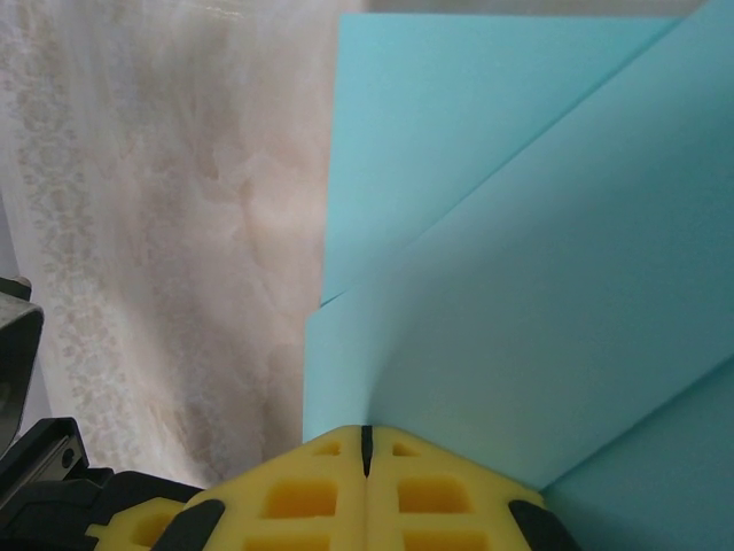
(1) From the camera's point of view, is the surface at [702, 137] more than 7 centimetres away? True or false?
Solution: false
